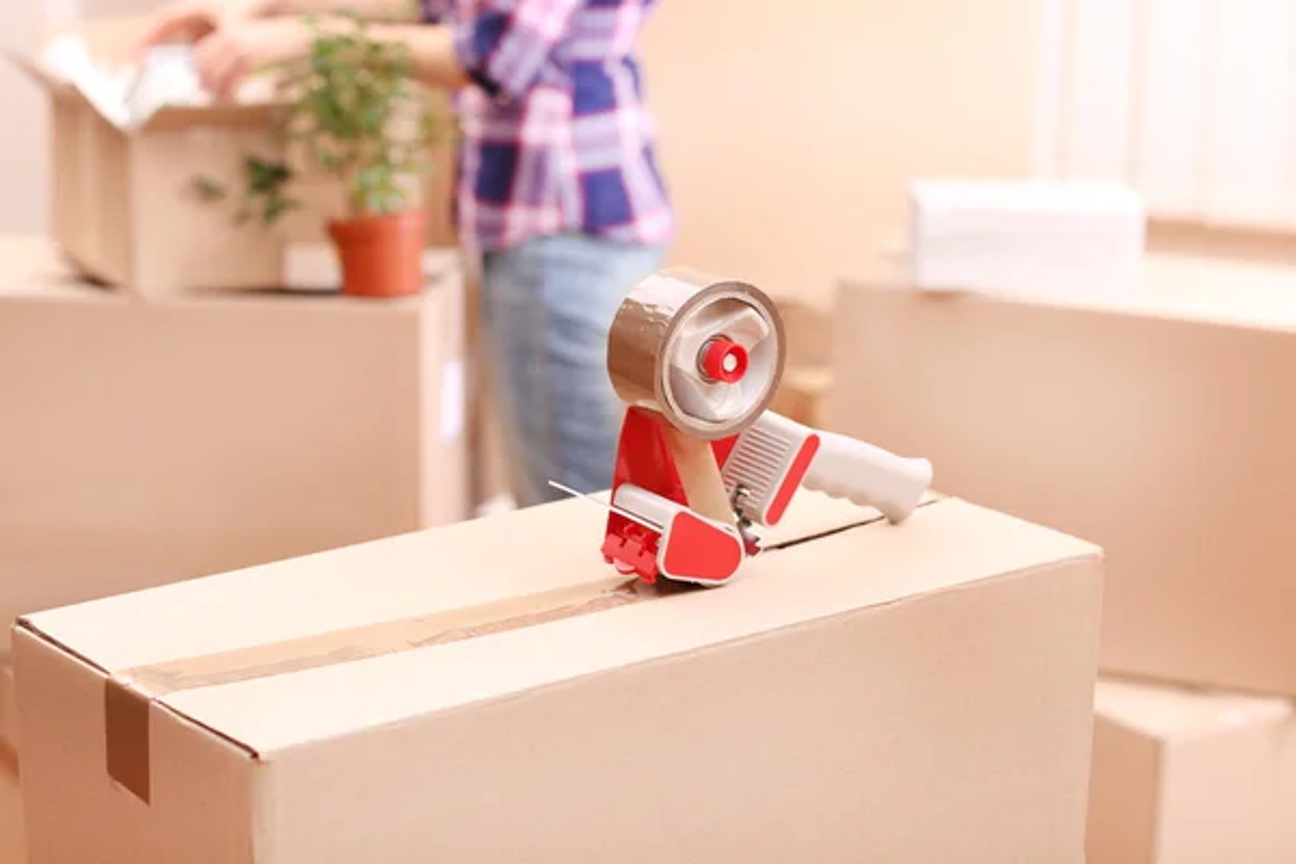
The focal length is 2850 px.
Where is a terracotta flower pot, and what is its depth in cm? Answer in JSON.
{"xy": [381, 253], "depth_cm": 281.4}
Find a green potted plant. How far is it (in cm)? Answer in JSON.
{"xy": [353, 152], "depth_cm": 284.5}
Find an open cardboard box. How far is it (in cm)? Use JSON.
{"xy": [165, 171], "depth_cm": 285.3}
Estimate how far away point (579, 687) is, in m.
1.876
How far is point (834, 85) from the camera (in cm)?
380.9
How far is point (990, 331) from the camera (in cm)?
258.4
